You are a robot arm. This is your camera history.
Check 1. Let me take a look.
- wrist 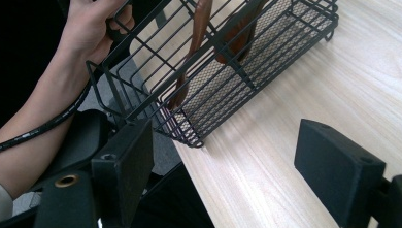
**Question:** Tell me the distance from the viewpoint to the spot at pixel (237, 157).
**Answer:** 258mm.

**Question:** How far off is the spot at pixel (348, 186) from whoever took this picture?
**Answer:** 69mm.

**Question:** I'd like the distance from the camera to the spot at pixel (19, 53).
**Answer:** 965mm.

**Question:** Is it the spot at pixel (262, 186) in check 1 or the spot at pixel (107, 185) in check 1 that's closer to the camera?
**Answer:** The spot at pixel (107, 185) in check 1.

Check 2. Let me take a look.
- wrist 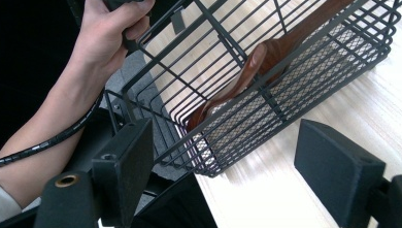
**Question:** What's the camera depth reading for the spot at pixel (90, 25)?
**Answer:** 255mm.

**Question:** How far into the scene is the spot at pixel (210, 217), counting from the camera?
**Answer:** 353mm.

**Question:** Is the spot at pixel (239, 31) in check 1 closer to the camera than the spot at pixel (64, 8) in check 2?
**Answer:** Yes.

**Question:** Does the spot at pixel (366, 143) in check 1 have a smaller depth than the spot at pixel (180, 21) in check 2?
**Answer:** Yes.

